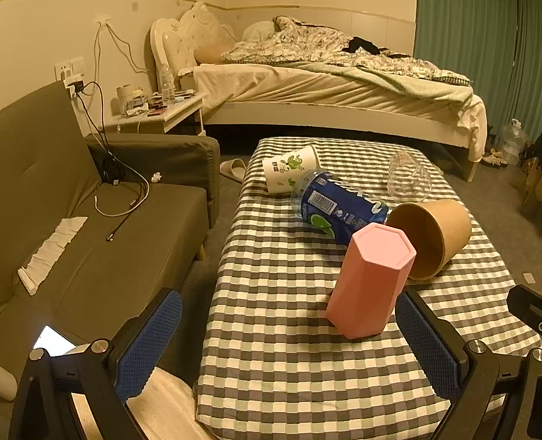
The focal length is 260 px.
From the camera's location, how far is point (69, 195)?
0.715m

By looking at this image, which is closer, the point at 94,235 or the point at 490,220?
the point at 94,235

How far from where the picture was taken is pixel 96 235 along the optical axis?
0.632 meters

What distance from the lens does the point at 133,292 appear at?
50.6 cm

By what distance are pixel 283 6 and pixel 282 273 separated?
9.682 ft

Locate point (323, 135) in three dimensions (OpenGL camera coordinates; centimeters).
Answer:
(33.4, 54.6, -159.2)

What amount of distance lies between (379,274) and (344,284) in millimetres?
36

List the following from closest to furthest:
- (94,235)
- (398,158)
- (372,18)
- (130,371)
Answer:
(130,371), (398,158), (94,235), (372,18)

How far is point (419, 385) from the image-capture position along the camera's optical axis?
0.170m

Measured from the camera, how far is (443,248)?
218 mm

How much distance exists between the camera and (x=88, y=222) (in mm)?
676

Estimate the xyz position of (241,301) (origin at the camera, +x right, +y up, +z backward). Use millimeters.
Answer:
(-31, -83, -257)

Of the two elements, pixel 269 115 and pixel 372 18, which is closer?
pixel 269 115

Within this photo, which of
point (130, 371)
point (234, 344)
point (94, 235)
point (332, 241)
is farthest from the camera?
point (94, 235)

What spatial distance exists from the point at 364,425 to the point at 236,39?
2988 mm

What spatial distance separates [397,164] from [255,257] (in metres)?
0.350

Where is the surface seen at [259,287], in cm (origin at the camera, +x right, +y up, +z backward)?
(-1.2, -7.2, -27.2)

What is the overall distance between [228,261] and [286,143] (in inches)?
13.94

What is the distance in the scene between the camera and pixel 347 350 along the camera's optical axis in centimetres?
21.0

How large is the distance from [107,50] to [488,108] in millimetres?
3896

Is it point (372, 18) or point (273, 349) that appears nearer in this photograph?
point (273, 349)

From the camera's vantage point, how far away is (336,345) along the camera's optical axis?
215mm

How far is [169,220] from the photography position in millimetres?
692
